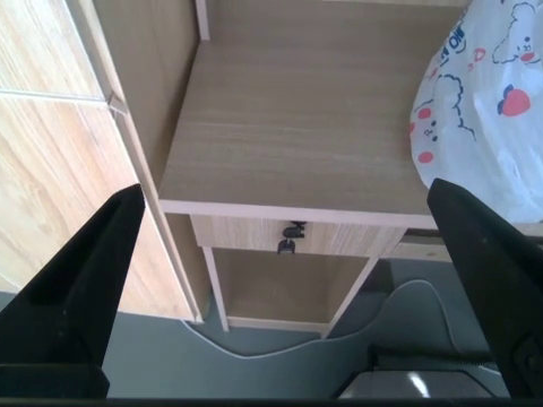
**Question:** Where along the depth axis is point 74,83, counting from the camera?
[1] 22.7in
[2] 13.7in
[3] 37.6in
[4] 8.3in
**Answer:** 2

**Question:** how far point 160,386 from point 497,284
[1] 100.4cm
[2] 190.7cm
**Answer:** 1

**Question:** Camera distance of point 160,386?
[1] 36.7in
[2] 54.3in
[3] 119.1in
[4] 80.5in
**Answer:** 1

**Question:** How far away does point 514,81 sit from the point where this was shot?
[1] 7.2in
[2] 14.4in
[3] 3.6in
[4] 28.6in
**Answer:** 2

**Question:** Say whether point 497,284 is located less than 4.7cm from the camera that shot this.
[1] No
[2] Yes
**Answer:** 1

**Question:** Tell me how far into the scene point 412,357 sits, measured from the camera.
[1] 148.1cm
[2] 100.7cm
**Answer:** 2

